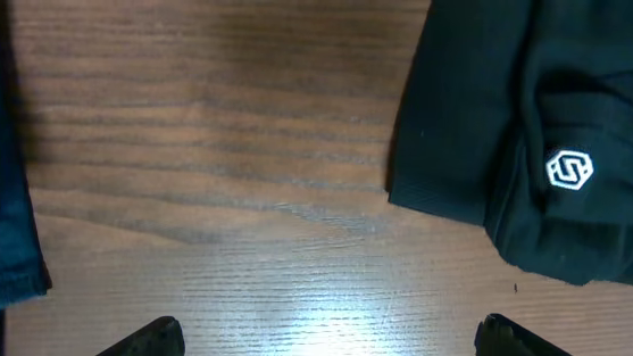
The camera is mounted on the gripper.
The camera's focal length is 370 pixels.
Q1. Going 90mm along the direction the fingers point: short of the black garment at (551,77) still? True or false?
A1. True

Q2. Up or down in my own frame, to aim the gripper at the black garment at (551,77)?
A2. up

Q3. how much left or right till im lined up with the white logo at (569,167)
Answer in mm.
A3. right 105

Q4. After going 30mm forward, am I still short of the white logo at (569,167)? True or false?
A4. True

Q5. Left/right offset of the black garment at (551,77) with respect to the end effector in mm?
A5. right 106

